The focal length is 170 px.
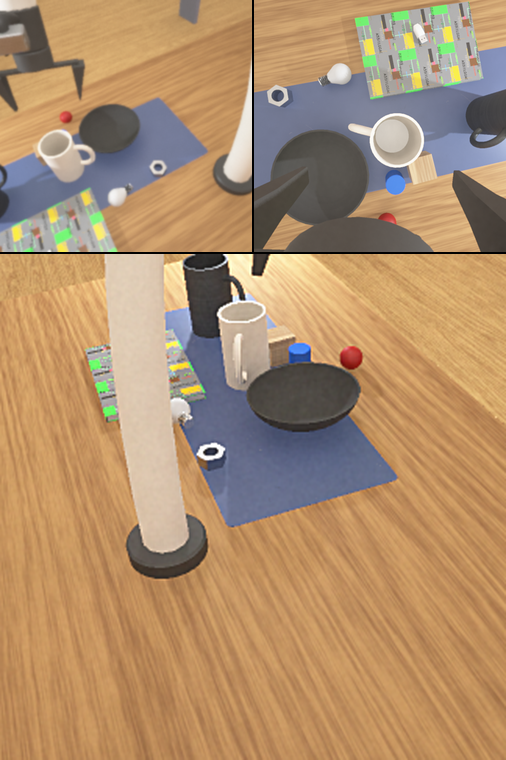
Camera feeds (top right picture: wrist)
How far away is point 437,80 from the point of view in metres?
0.308

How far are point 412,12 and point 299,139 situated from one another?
296 millimetres

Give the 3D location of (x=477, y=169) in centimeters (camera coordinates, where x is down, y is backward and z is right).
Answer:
(8.3, -31.7, 18.7)

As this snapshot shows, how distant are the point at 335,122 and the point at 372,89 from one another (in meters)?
0.090

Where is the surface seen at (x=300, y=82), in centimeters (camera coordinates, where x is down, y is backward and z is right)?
(-7.7, -32.2, -14.1)

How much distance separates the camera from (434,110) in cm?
31.9

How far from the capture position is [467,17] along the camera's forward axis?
0.308 meters

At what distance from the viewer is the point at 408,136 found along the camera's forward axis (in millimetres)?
315

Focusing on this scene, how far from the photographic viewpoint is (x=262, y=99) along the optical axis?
322 mm

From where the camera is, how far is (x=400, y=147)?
0.315m

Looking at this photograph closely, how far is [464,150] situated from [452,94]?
0.109 meters

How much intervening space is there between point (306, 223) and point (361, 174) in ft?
0.359

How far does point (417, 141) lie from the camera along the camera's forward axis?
0.235m

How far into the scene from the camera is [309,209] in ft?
0.986

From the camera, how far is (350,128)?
0.237 metres

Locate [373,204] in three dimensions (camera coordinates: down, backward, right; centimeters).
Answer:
(14.3, -31.9, -1.0)

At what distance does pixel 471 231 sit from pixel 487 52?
34.3cm
